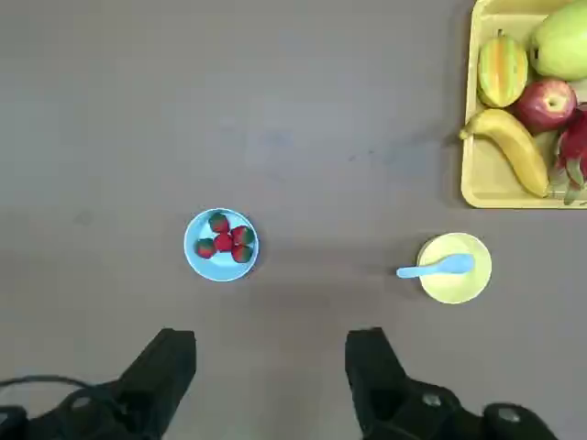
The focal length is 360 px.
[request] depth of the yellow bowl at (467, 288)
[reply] around 58.8 cm
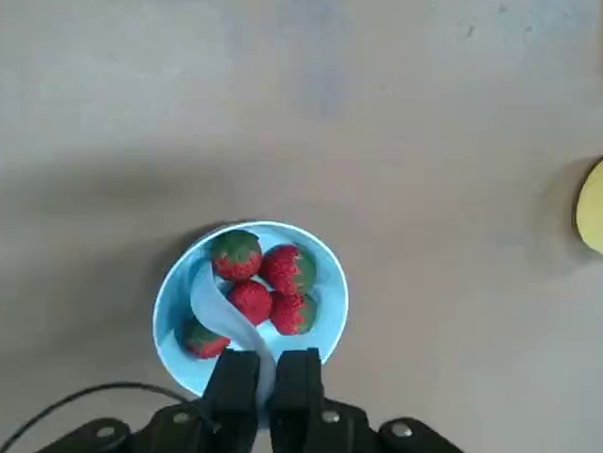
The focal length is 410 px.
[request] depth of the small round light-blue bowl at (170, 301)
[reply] around 24.2 cm
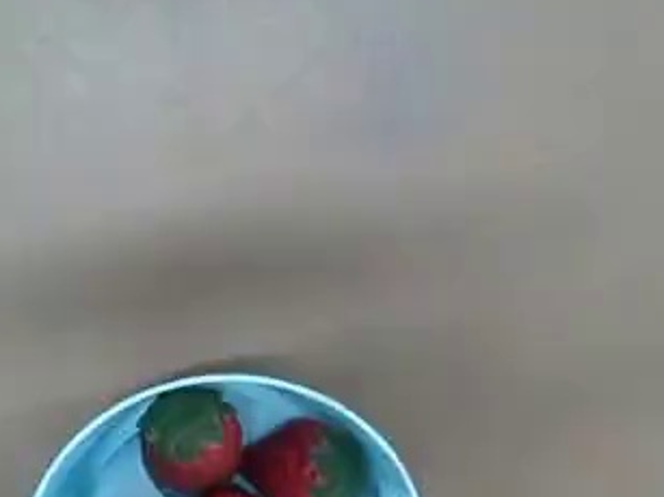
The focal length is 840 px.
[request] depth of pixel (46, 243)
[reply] around 26.4 cm
